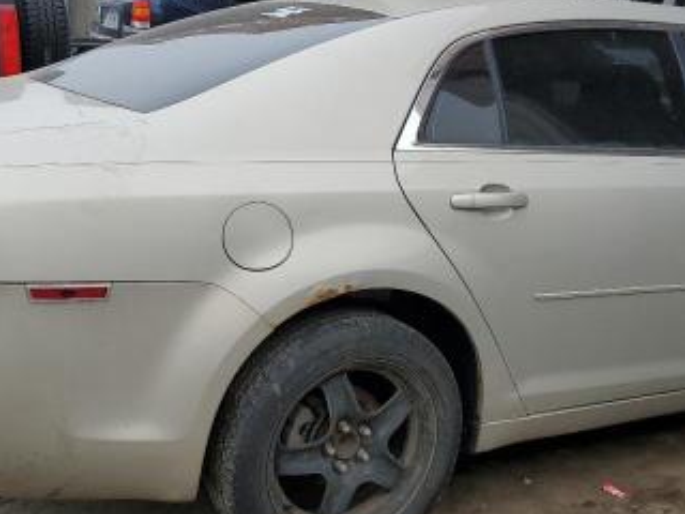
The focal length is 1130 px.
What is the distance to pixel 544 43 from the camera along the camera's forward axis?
333 centimetres

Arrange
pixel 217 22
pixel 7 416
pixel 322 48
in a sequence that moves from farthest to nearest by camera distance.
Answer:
pixel 217 22 > pixel 322 48 > pixel 7 416

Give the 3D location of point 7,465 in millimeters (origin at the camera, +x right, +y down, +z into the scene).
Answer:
(-770, 482, 2686)

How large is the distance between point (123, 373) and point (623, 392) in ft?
5.24

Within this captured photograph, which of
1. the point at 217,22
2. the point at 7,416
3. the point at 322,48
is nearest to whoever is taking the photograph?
the point at 7,416

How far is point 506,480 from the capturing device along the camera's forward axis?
12.0 feet

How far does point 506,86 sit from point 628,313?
78cm

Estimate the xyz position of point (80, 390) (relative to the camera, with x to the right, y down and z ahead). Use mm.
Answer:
(-596, 306, 2644)

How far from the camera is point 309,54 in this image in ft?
10.1

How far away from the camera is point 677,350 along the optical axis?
351 centimetres

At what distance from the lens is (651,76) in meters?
3.51

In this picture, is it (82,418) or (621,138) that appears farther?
(621,138)

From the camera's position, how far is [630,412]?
139 inches

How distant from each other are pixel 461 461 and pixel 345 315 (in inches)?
42.9

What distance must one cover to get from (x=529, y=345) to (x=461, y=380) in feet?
0.72

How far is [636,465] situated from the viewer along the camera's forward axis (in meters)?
3.79

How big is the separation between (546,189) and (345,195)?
0.64 m

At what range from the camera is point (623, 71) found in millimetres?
3463

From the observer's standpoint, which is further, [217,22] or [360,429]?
[217,22]

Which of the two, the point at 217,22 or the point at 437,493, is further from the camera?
the point at 217,22

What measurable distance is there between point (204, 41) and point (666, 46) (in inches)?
57.2

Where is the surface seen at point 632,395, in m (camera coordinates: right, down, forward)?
(0.91, 0.43, 3.48)

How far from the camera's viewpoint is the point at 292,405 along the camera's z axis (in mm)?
2826
